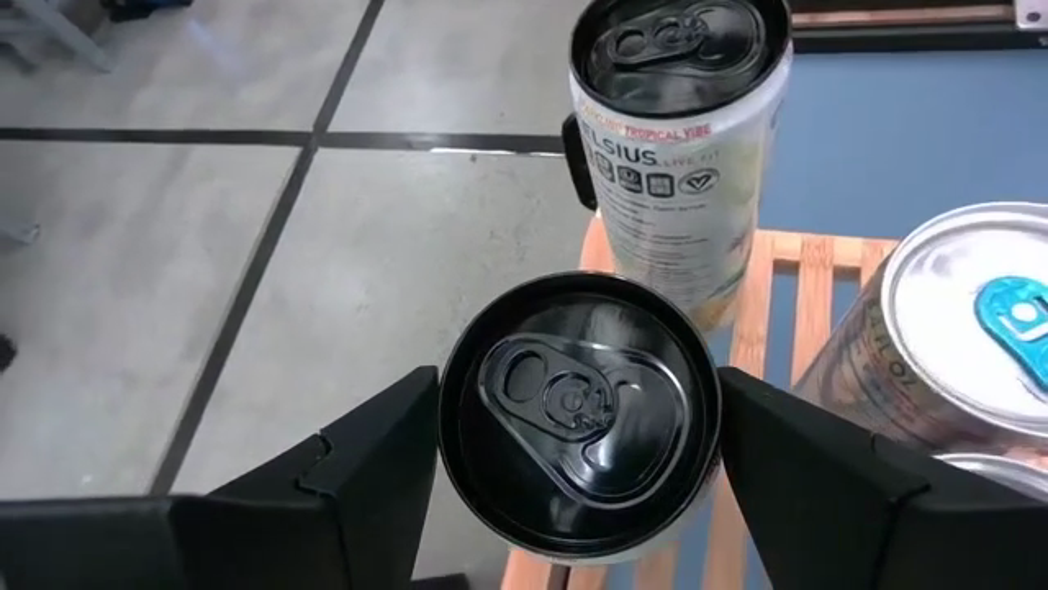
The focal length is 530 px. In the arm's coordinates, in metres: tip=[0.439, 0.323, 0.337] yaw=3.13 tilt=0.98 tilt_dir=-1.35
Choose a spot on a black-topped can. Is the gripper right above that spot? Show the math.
Black-topped can: at (577, 407)
Where the gripper would land: (578, 392)
Gap right in the picture ≈ 0.002 m
Gap up in the picture ≈ -0.007 m
Picture right, in the arm's axes = (cos(yaw), sin(yaw)) = (cos(3.13), sin(3.13)) = (-1.000, 0.012)
Picture up, in the arm's axes = (-sin(yaw), cos(yaw)) = (-0.012, -1.000)
Move = gap right × picture right + gap up × picture up = 0.002 × (-1.000, 0.012) + (-0.007) × (-0.012, -1.000) = (-0.002, 0.007) m
New position = tip + move = (0.439, 0.323) + (-0.002, 0.007) = (0.437, 0.330) m
Length of the move = √((-0.002)² + 0.007²) = 0.007 m
Lined up (within 0.02 m)? 0.007 < 0.02, so yes
